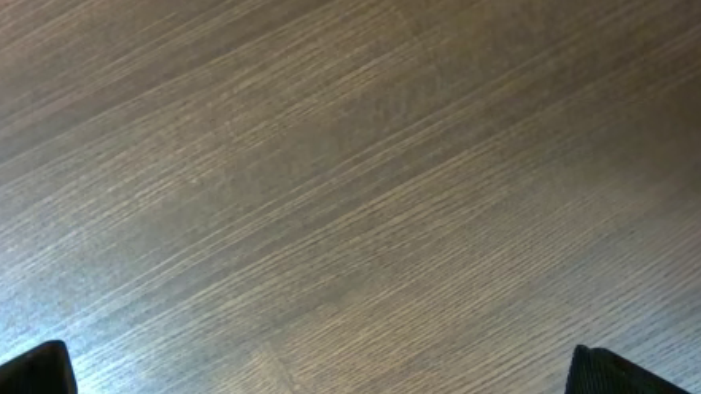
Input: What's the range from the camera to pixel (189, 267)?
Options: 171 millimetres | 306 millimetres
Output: 306 millimetres
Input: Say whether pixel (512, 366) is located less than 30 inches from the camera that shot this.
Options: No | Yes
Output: Yes
